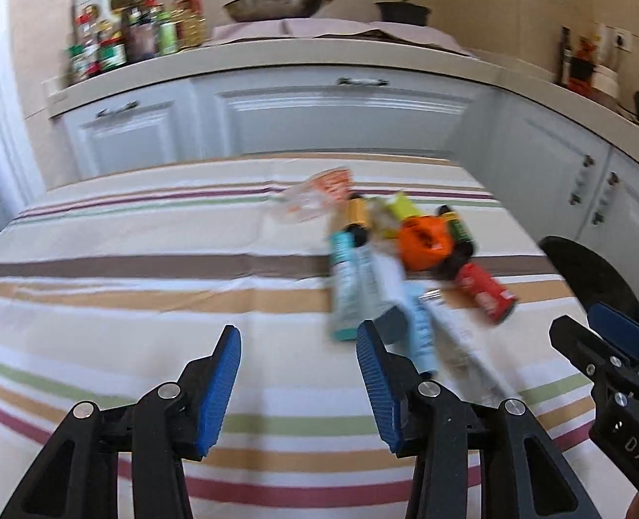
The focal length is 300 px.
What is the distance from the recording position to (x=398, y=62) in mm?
578

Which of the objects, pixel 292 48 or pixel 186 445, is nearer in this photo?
pixel 186 445

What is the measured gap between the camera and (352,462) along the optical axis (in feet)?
0.426

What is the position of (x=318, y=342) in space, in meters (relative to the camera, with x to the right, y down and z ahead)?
(-0.001, 0.053, 0.188)

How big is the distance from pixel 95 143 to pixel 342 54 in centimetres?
65.0

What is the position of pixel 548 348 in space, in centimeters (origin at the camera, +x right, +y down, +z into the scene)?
(17.8, 6.8, 17.7)

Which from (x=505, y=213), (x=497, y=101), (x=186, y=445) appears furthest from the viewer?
(x=497, y=101)

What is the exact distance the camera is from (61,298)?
0.200 metres

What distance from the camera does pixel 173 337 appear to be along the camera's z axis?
7.27 inches

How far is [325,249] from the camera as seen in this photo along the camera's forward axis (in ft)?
0.857

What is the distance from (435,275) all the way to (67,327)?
309 mm

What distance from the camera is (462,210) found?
321 millimetres

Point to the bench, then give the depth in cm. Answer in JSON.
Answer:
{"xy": [96, 320], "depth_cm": 18.7}

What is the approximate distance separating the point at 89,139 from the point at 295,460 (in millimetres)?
838

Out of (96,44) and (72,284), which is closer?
(72,284)

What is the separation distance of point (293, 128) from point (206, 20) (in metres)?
0.553

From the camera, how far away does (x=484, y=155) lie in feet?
2.553

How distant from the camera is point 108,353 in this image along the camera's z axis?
0.167 metres
